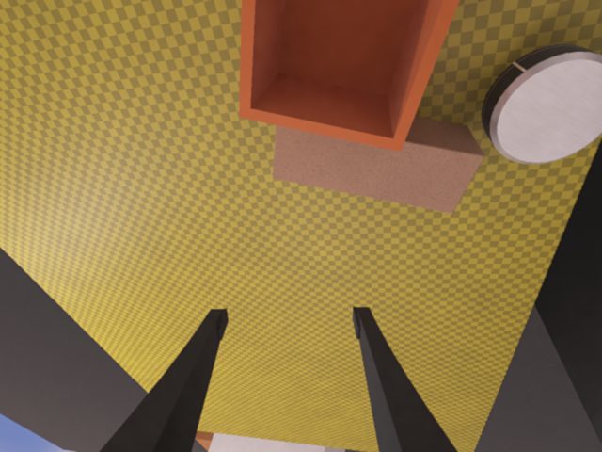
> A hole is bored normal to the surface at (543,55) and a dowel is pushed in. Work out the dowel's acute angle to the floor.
approximately 1 deg
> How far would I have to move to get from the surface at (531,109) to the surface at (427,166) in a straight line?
approximately 0.084 m
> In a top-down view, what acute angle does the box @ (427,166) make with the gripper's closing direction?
approximately 9 deg
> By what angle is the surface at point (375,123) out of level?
approximately 90 deg
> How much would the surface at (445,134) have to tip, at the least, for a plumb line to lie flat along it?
approximately 0 deg
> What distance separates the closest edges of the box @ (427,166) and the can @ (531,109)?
approximately 0.011 m
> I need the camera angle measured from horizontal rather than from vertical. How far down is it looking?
approximately 49 deg
